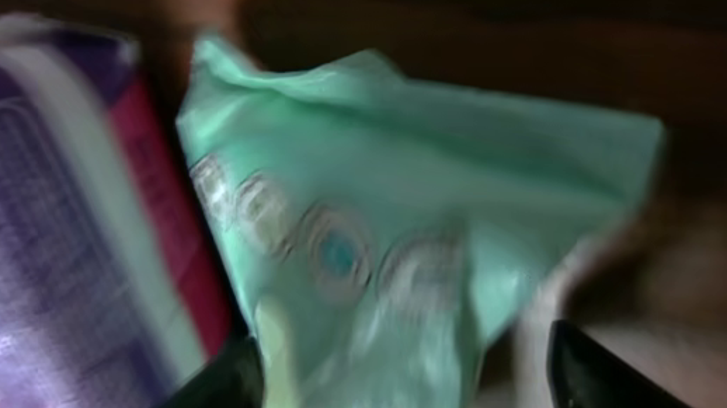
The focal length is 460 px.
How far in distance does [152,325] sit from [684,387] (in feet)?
0.394

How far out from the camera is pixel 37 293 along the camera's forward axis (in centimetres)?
9.6

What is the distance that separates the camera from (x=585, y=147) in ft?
0.237

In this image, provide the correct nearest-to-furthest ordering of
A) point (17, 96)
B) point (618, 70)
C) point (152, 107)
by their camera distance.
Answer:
point (618, 70) → point (17, 96) → point (152, 107)

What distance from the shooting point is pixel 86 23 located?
0.405 ft

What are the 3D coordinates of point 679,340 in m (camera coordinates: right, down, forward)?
(0.062, 0.027, 0.085)

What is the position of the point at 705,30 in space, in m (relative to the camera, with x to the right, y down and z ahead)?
(0.050, -0.026, 0.063)

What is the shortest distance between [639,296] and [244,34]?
99 millimetres

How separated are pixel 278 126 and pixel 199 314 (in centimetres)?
6.9

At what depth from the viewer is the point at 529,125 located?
74 millimetres

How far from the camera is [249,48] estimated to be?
0.103 metres

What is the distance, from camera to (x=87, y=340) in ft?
0.338

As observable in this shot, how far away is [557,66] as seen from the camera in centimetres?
7.5

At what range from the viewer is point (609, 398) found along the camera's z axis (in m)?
0.069

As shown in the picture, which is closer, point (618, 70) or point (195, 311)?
point (618, 70)

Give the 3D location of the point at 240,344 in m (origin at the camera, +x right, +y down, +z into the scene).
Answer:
(-0.023, 0.027, 0.088)

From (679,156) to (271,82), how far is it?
0.071 meters

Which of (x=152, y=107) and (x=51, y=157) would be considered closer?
(x=51, y=157)

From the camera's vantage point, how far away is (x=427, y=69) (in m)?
0.086

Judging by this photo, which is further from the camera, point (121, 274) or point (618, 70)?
point (121, 274)

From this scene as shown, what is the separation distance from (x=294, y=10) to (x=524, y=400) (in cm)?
10.5

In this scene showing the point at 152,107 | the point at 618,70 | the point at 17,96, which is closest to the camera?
the point at 618,70
